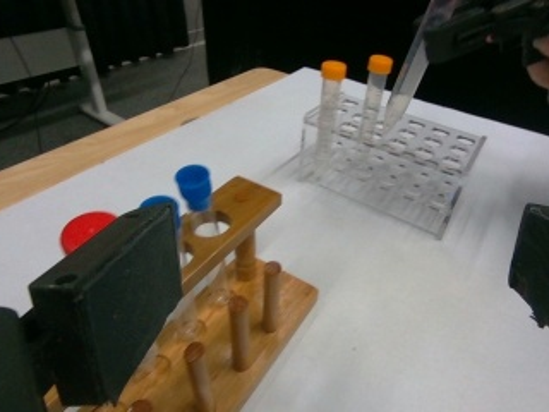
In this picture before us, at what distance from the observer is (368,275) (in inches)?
11.46

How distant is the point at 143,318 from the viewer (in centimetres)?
7.9

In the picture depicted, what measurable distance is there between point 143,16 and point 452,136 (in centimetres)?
236.1

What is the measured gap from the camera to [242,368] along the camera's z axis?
21.3cm

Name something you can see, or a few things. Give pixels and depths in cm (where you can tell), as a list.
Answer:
- wooden rack (239,301): 18.5 cm
- clear plastic rack (428,172)

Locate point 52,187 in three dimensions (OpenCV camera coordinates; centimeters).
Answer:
(-20.9, -1.7, 37.3)

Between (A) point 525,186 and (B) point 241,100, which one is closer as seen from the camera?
(A) point 525,186

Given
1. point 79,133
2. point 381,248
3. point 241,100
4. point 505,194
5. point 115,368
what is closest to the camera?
point 115,368

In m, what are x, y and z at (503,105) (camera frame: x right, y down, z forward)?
(0.533, -0.234, 0.817)

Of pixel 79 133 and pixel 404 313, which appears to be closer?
pixel 404 313

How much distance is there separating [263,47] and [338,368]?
1.452 meters

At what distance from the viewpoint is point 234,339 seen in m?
0.196

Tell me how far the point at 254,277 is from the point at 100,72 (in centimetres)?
229.1

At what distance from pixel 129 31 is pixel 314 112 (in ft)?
7.397

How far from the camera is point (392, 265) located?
0.984 feet

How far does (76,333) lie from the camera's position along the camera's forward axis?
0.206 ft

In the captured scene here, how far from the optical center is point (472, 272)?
0.293m

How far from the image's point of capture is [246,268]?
260 mm
